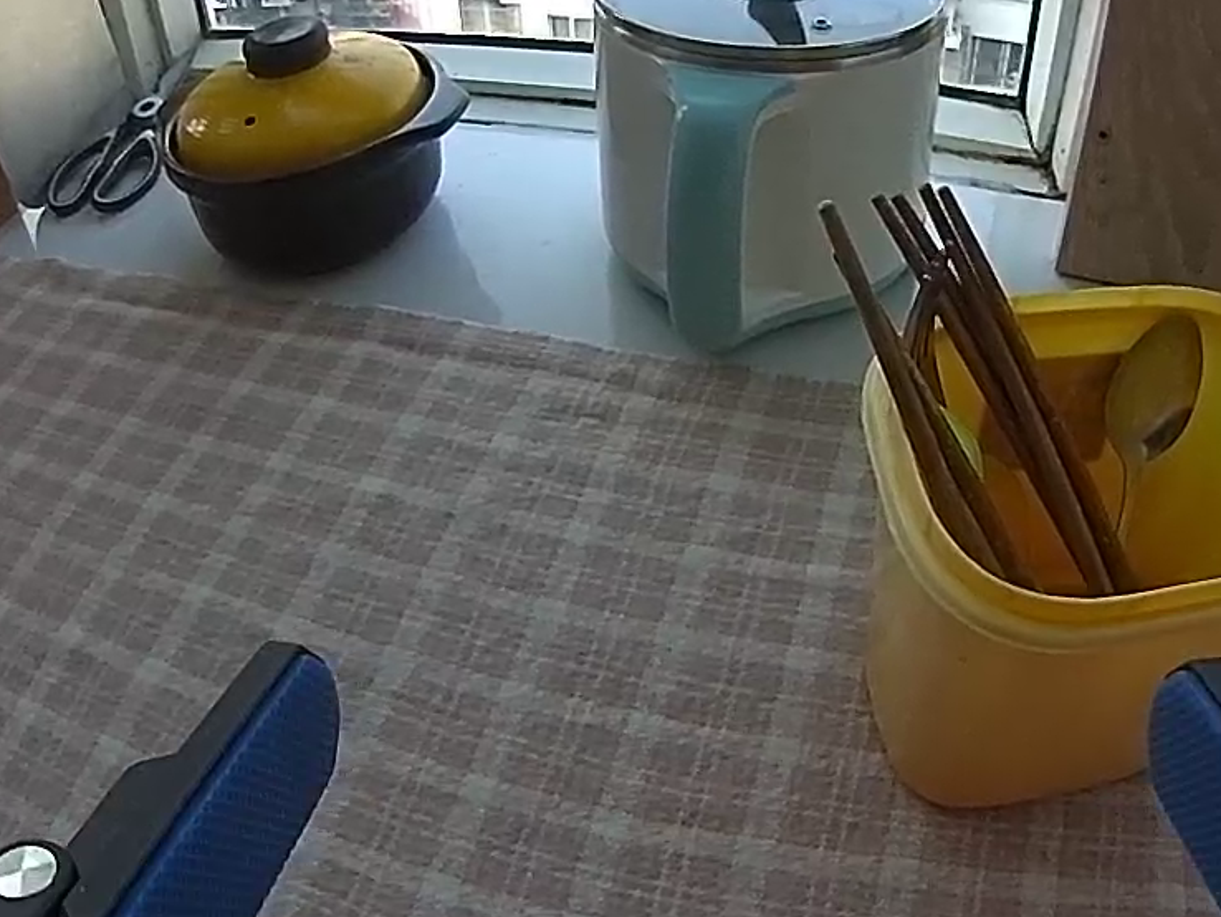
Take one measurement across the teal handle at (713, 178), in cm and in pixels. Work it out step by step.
True span ≈ 12.0 cm
Endpoints: (688, 342), (730, 70)
Span in the image = √((730 − 688)² + (342 − 70)²) = 275 px
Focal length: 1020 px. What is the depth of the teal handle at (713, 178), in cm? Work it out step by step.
Depth = focal length × true span ÷ span in the image = 1020 × 12.0 ÷ 275 = 44.5 cm
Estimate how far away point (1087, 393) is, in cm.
32.3
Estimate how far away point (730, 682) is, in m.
0.361
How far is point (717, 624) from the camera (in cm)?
37.9
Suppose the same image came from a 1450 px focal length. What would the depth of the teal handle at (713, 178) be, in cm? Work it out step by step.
Depth = focal length × true span ÷ span in the image = 1450 × 12.0 ÷ 275 = 63.3 cm
